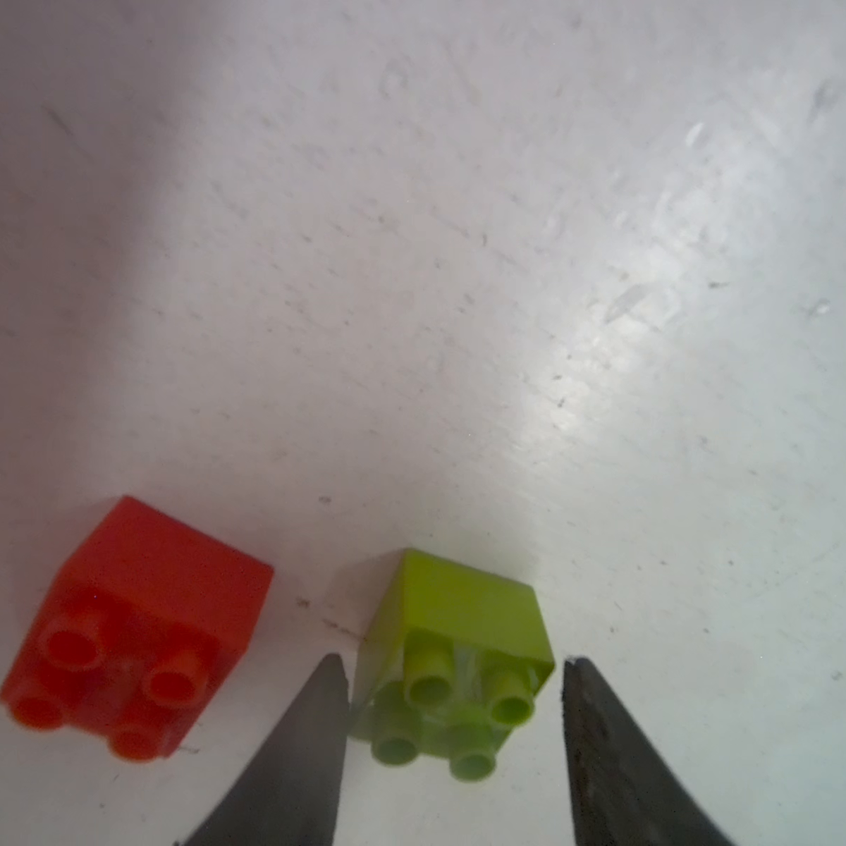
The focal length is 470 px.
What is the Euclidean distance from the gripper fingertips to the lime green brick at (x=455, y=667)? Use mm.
12 mm.
